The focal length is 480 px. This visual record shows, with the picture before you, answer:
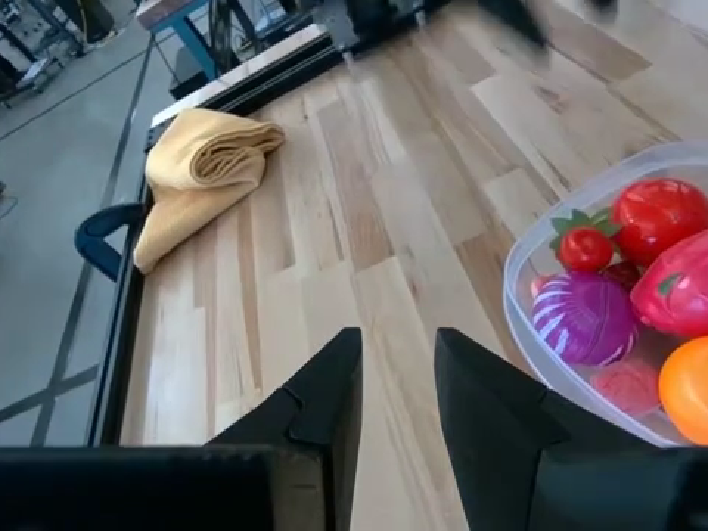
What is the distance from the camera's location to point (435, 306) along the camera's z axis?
340mm

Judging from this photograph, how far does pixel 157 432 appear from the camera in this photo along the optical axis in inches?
15.09

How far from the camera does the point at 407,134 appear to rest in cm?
48.1

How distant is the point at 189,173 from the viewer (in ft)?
1.637

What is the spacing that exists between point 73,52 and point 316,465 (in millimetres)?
6344

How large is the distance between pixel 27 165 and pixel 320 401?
15.468 ft

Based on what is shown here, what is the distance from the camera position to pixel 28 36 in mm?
4666

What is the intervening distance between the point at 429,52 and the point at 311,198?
0.789ft

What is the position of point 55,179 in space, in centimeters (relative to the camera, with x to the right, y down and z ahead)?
(-215.1, -62.1, 346.4)

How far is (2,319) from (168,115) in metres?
2.383

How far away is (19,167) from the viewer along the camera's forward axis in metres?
3.961

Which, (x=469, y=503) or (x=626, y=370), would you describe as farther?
(x=626, y=370)

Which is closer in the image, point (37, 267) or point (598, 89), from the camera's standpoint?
point (598, 89)

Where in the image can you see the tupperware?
(580,373)

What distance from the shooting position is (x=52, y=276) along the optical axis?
8.415 feet

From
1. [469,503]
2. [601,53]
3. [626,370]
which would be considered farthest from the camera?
[601,53]

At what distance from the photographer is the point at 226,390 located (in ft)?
1.240

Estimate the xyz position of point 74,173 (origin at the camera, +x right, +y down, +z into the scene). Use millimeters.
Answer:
(-1947, -642, 3352)
